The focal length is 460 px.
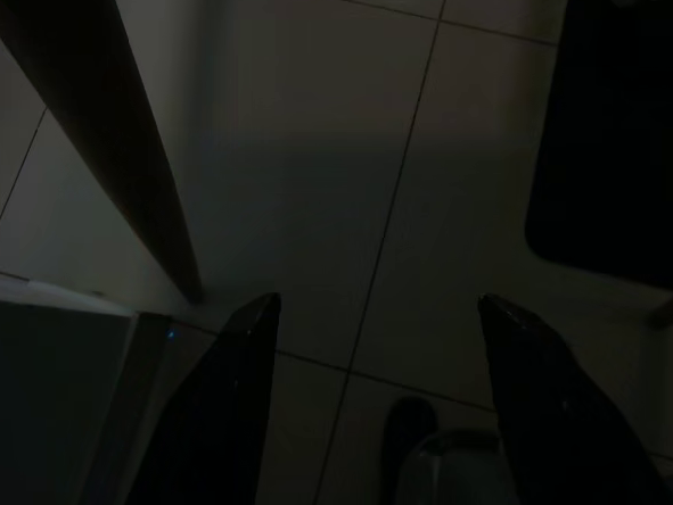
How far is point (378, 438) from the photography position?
60.2 cm

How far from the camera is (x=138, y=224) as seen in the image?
338mm

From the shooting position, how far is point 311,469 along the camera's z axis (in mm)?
597

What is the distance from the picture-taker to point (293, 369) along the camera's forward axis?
2.051 feet

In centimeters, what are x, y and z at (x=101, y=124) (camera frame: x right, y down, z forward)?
(-11.5, -6.3, 22.7)

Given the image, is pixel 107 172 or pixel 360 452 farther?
pixel 360 452

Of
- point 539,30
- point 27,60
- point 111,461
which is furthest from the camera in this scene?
point 539,30

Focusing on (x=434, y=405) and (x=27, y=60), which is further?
(x=434, y=405)

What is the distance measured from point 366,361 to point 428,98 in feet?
1.363

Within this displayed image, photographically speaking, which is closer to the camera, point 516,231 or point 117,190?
point 117,190

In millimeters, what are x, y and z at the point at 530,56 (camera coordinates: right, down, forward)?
(314, -318, 733)

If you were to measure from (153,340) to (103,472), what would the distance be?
0.167 m

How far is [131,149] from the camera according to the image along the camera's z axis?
0.836 feet

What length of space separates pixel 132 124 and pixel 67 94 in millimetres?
40

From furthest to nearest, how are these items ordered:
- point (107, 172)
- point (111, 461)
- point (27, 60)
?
point (111, 461) → point (107, 172) → point (27, 60)

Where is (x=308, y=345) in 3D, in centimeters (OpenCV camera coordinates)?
(-3.9, 12.9, 63.2)

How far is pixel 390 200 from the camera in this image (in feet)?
2.228

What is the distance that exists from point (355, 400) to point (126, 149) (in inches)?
18.32

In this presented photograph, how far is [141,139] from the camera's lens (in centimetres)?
25.7

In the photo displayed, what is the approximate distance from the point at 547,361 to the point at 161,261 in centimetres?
41.0

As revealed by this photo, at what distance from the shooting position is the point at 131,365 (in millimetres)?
567

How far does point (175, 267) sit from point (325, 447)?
0.317 meters

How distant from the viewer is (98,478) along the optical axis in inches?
21.77
